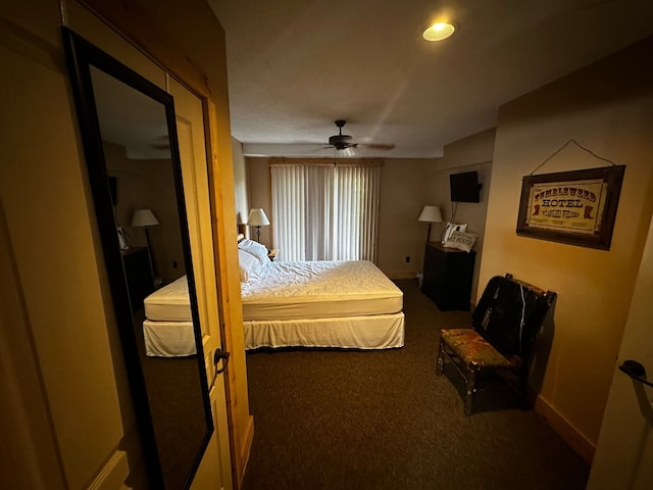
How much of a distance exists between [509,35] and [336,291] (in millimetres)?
2316

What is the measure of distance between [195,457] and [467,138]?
14.2 ft

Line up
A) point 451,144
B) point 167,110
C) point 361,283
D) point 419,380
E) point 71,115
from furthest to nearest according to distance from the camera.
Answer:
point 451,144, point 361,283, point 419,380, point 167,110, point 71,115

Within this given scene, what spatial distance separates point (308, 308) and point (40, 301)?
93.4 inches

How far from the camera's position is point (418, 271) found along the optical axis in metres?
5.39

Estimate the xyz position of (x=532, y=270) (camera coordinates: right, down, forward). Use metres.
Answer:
(1.65, 0.20, 2.08)

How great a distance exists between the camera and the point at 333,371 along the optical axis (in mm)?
2516

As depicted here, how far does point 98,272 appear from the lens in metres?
0.55

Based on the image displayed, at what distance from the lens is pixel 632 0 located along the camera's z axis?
1.11m

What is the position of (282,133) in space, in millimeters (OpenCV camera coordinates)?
(-594, -1496, 3453)

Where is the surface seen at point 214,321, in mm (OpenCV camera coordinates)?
(-521, 355, 1203)

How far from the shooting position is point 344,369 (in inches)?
100

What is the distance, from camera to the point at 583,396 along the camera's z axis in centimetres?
173

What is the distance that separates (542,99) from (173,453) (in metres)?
2.95

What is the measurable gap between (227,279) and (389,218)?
4.27 meters

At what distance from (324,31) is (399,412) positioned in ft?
8.55

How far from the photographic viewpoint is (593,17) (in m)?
1.22

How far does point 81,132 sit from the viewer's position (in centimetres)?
50

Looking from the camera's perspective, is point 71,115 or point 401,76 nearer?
point 71,115

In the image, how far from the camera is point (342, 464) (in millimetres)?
1660

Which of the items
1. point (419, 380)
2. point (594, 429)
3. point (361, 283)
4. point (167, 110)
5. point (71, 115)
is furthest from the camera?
point (361, 283)

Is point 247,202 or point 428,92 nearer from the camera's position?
point 428,92

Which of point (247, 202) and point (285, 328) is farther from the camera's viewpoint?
point (247, 202)
